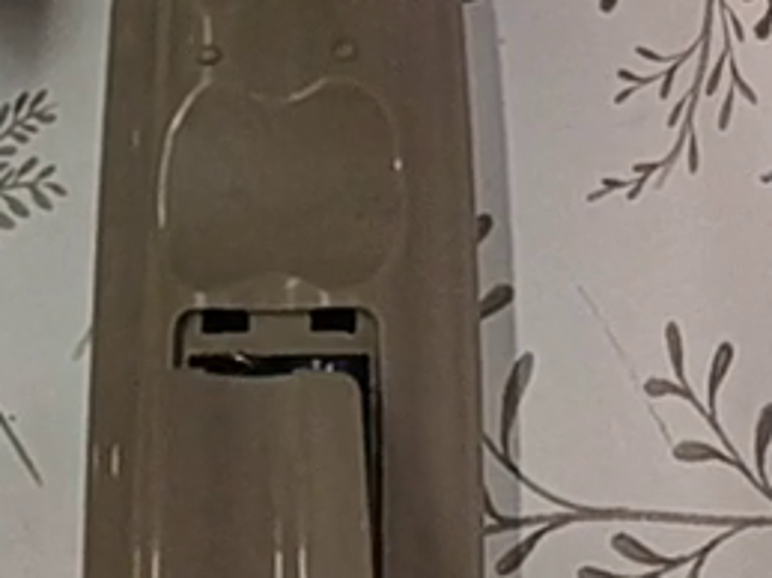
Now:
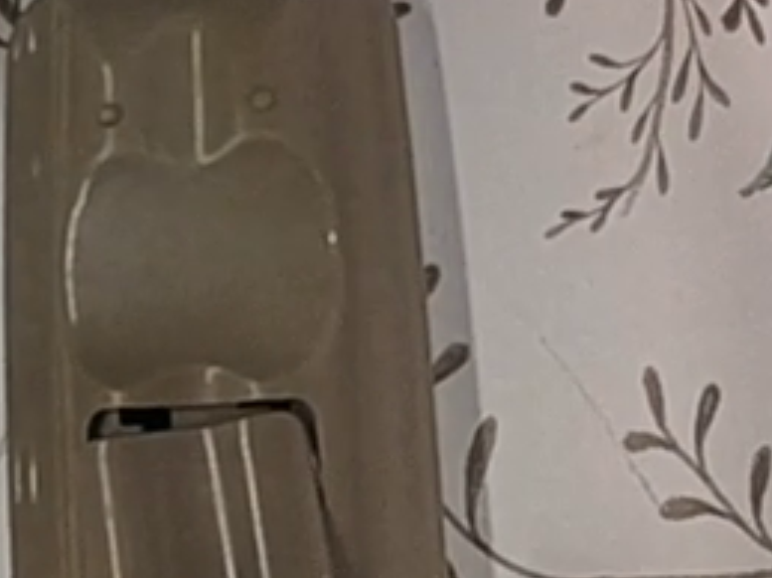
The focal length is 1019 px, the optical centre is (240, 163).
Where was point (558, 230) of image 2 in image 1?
[599, 195]
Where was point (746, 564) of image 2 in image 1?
[748, 509]
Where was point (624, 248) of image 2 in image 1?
[655, 216]
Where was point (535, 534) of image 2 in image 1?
[560, 462]
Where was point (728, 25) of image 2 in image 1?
[759, 34]
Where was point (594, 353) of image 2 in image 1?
[624, 304]
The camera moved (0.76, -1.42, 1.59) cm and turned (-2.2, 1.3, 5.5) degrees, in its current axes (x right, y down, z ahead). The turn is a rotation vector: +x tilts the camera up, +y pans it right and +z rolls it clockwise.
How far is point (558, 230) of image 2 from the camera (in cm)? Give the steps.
Same point in image 1: (599, 195)
Lens distortion: too large to triangulate
Depth by eye ≈ 12.4 cm
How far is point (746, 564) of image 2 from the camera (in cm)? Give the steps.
Same point in image 1: (748, 509)
Lens distortion: too large to triangulate
Depth by eye ≈ 10.9 cm
